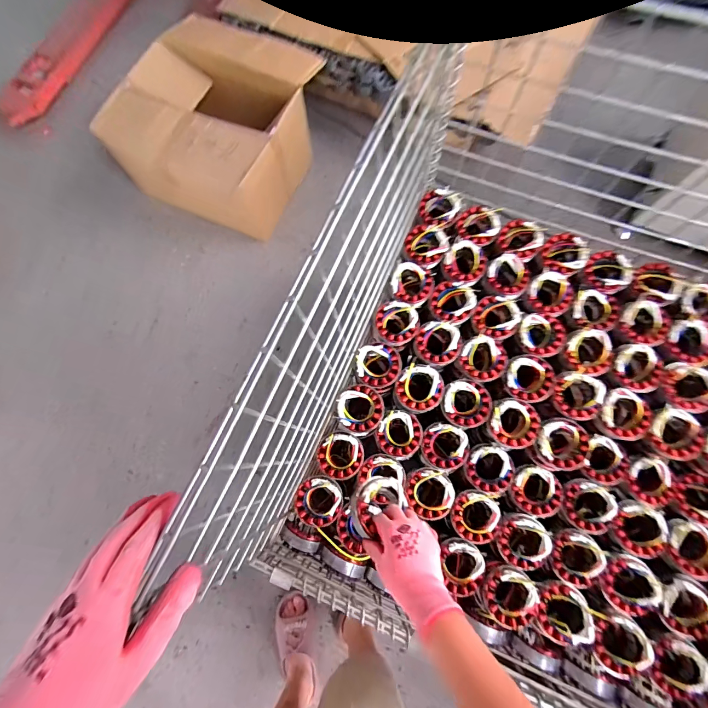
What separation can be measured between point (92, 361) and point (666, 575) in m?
1.727

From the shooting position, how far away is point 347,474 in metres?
0.646

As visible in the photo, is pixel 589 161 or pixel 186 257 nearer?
pixel 589 161

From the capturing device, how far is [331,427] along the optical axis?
68.8cm

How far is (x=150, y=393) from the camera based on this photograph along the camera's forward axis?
1.250 metres

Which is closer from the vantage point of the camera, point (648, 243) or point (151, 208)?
point (648, 243)

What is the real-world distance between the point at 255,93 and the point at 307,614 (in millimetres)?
1561

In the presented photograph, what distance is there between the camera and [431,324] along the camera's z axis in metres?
0.666

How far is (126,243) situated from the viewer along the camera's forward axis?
1.437 m

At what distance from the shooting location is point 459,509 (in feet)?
2.066

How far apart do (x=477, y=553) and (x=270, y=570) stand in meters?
0.348

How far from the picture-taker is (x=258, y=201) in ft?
3.643

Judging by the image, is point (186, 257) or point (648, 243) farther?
point (186, 257)

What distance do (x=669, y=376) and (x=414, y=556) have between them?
0.595 meters

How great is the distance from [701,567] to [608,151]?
0.707m

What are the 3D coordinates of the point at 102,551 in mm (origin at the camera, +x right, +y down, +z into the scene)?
(-176, 138, 240)

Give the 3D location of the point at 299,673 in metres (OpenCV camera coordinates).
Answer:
(-0.127, 0.738, 0.798)

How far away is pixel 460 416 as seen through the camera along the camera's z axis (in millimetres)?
635

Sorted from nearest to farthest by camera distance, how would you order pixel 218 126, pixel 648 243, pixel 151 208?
pixel 648 243 < pixel 218 126 < pixel 151 208

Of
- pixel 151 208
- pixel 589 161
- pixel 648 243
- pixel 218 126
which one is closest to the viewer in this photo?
pixel 589 161

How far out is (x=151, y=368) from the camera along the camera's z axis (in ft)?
4.177

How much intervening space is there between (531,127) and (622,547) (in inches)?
28.62

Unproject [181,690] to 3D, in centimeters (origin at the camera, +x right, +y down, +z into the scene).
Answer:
(-46.3, 90.4, 92.5)
